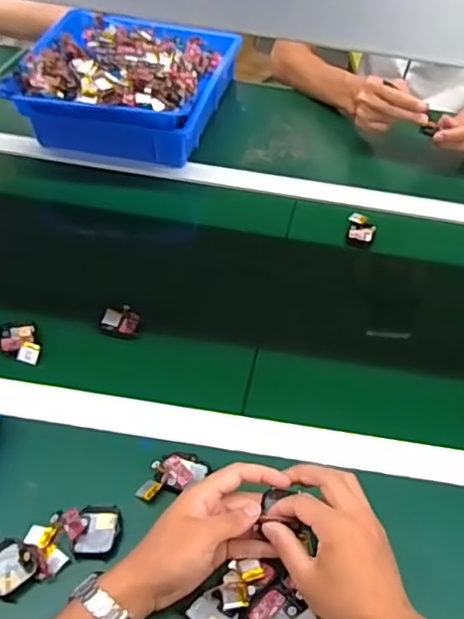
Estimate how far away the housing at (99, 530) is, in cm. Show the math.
Endpoints: (96, 506), (97, 559)
Physical size: about 4.6 cm
Size in pixels = sqrt((97 - 96)^2 + (559 - 506)^2) = 53 px
Focal length: about 590 px
Depth = focal length * physical size / size in pixels = 590 * 4.6 / 53 = 51.2 cm
